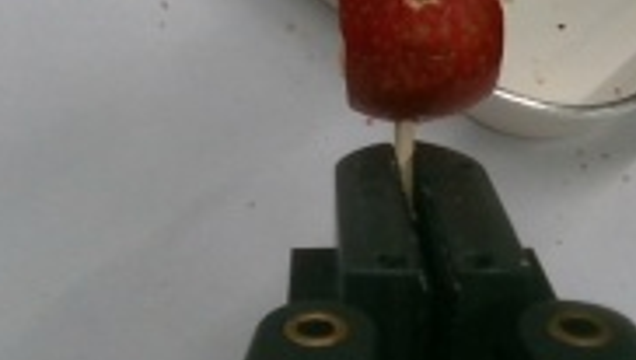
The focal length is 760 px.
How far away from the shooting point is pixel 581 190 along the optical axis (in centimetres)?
16.3

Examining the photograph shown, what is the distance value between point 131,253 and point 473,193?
83 mm

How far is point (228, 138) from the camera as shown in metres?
0.16

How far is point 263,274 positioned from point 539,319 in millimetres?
84

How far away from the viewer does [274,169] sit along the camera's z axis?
160 mm

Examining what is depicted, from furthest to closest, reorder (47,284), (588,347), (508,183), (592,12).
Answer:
(592,12), (508,183), (47,284), (588,347)

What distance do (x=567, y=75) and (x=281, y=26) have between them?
69 millimetres

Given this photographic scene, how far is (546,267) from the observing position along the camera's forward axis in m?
0.15

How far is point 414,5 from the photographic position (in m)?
0.08

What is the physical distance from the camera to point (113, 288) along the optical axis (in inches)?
5.62

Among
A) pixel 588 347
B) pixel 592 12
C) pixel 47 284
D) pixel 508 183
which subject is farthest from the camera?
pixel 592 12

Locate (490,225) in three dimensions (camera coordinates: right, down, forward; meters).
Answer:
(0.018, 0.005, 0.079)

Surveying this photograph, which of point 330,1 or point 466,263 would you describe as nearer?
point 466,263

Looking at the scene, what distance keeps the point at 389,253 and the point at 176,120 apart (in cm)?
9.7

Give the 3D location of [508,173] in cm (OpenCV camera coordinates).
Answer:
(4.1, -0.2, 16.4)

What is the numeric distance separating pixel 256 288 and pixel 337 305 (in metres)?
0.07

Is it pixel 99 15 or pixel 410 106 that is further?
pixel 99 15

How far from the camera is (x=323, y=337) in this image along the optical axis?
69 millimetres

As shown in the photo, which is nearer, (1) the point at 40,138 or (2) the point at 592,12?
(1) the point at 40,138

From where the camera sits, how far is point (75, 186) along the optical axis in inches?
6.06

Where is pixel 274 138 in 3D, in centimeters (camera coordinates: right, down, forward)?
(-0.9, -0.9, 16.4)

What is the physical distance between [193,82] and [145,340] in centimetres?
6.1

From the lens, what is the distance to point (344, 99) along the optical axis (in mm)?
171
